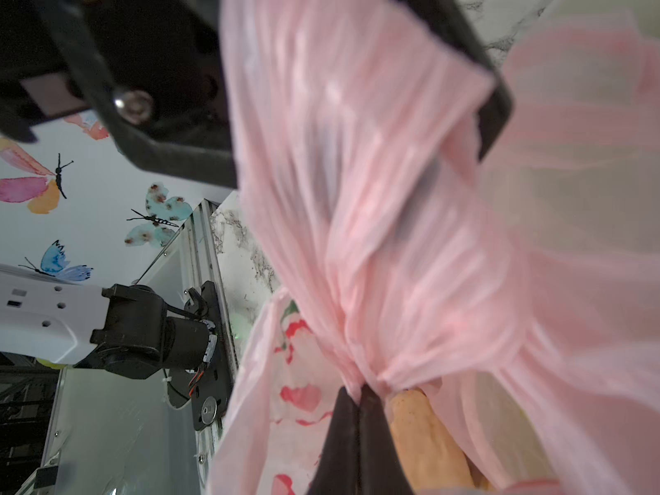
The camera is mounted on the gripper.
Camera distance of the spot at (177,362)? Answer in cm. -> 38.1
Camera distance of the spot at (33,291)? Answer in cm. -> 29.0
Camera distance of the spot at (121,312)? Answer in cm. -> 33.3
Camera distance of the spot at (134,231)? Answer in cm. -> 59.8
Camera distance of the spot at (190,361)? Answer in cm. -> 39.3
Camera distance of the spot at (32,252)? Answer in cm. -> 54.2
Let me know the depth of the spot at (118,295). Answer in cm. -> 33.5
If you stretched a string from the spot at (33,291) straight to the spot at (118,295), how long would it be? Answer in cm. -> 6.5
